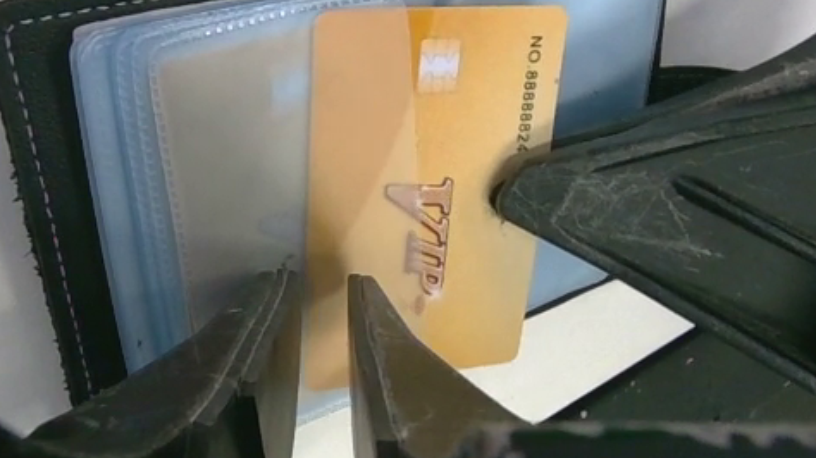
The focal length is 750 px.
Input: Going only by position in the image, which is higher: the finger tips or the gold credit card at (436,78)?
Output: The gold credit card at (436,78) is higher in the image.
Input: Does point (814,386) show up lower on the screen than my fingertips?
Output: Yes.
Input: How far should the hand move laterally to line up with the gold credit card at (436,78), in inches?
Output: Roughly 0.9in to the right for the gold credit card at (436,78).
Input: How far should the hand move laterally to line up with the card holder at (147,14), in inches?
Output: Roughly 1.1in to the left for the card holder at (147,14).
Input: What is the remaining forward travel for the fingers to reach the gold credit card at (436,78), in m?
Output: 0.033m from the fingertips.
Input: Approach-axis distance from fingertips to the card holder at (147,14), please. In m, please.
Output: Roughly 0.019m ahead of the tips.
